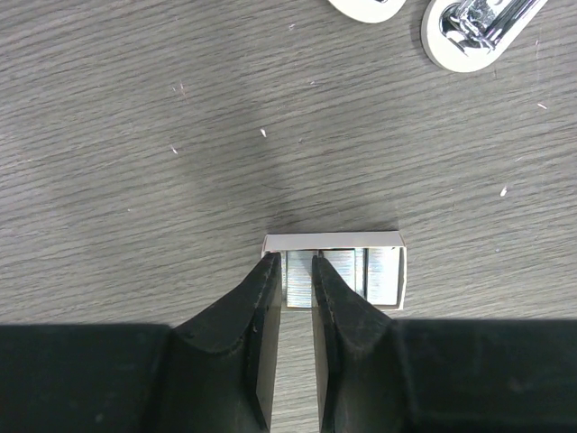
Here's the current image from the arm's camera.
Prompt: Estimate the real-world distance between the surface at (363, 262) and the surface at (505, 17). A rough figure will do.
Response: approximately 9 centimeters

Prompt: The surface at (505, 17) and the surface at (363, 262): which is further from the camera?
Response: the surface at (363, 262)

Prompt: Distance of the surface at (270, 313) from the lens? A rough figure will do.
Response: approximately 11 centimeters

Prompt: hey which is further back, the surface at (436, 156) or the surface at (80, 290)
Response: the surface at (80, 290)

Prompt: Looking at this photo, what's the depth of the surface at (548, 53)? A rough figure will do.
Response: approximately 13 centimeters

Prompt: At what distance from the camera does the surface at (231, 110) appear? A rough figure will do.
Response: approximately 14 centimeters

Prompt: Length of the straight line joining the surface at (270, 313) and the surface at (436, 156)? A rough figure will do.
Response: approximately 9 centimeters

